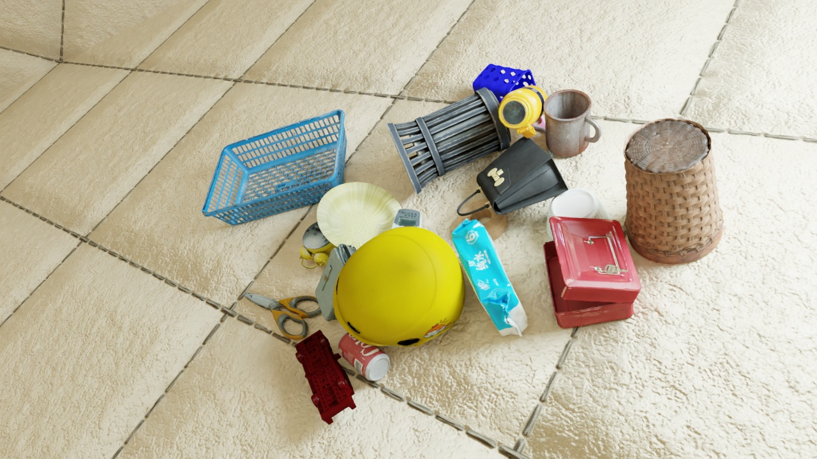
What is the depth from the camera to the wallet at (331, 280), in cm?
113.8
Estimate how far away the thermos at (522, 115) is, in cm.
117.3
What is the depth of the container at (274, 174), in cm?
146.0
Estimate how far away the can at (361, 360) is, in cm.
104.1
